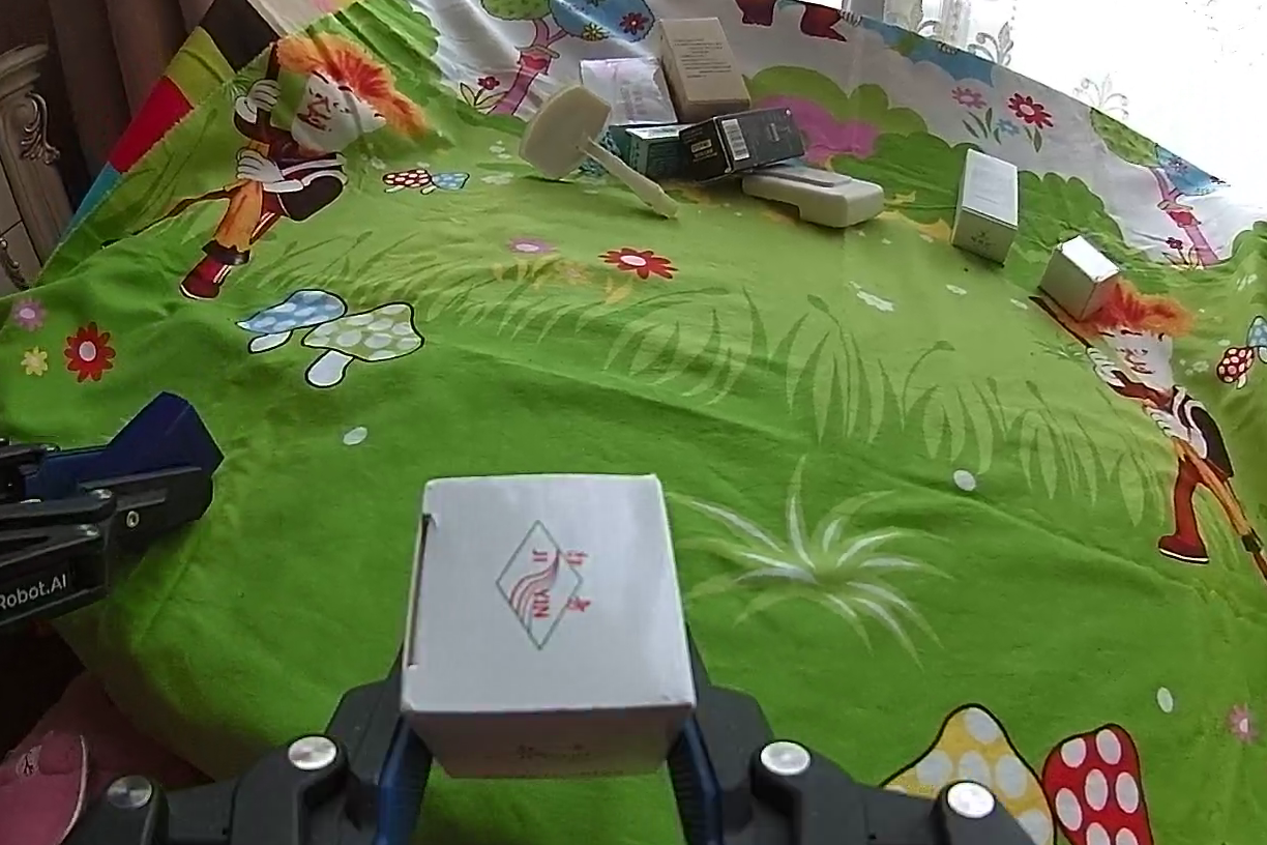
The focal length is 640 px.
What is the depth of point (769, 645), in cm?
16.8
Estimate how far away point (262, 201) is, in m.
0.352
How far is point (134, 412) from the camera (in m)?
0.245
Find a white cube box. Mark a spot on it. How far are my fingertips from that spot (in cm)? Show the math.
Where the fingertips would meet: at (556, 644), depth: about 12.9 cm
White cube box: at (544, 635), depth: about 8.9 cm
Forward = object depth - fingertip depth = 8.9 - 12.9 = -4.0 cm
Right of the fingertips: about -0.2 cm
Down from the fingertips: about -1.3 cm
Distance = sqrt(forward^2 + right^2 + down^2) = sqrt((-4.0)^2 + (-0.2)^2 + (-1.3)^2) = 4.2 cm
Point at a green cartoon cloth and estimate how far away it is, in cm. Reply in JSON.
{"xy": [1062, 564], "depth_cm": 17.9}
